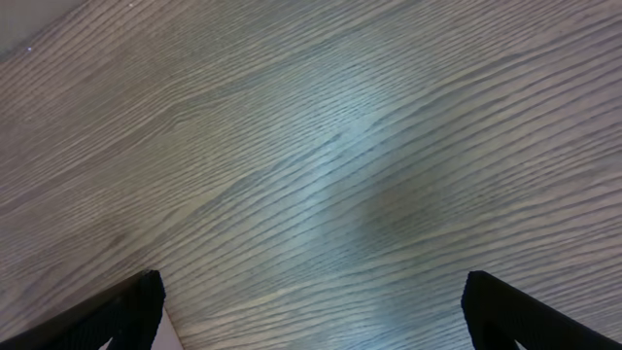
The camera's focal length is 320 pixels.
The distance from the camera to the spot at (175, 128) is 13.2 in.
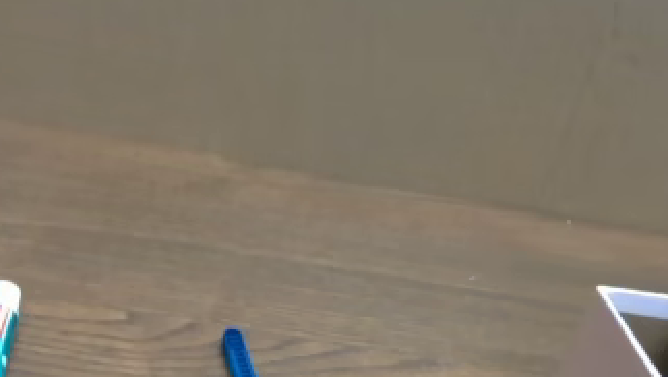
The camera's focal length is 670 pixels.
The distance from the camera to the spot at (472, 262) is 20.7 in.
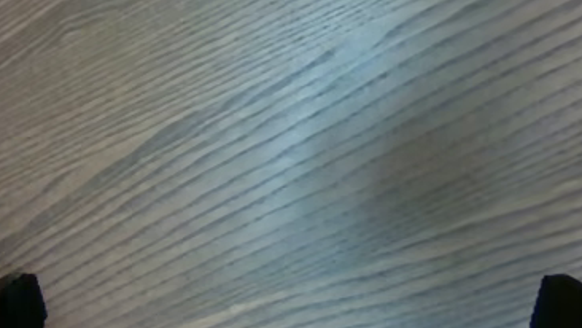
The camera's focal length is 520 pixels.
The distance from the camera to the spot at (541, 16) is 10.9 in.
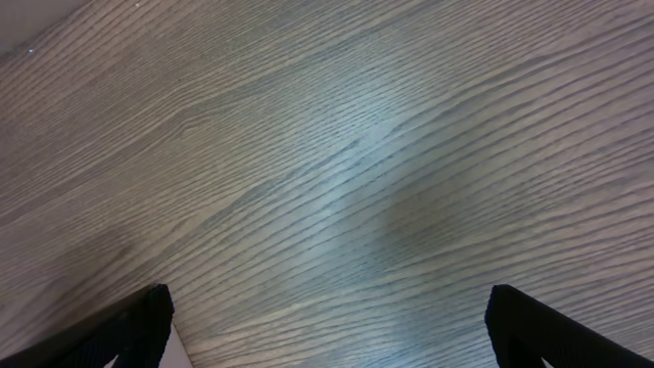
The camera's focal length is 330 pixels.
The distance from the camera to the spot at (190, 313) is 13.4 in.
